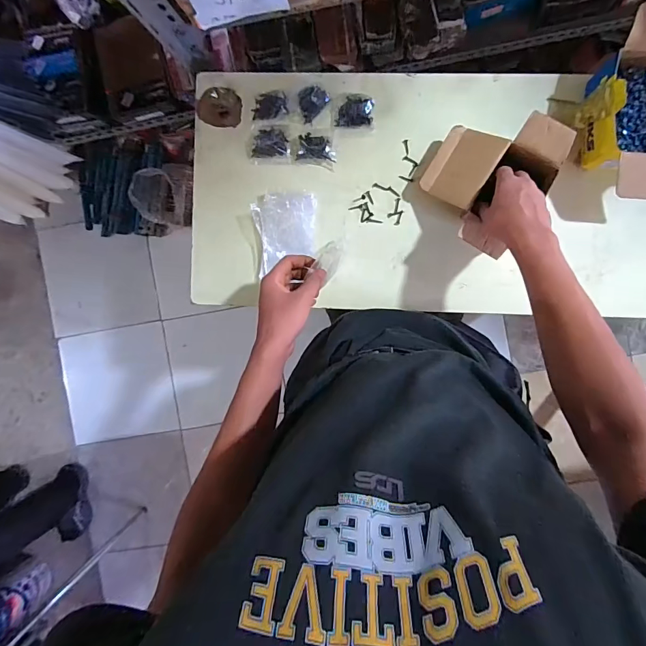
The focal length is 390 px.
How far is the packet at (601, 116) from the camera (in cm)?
58.9
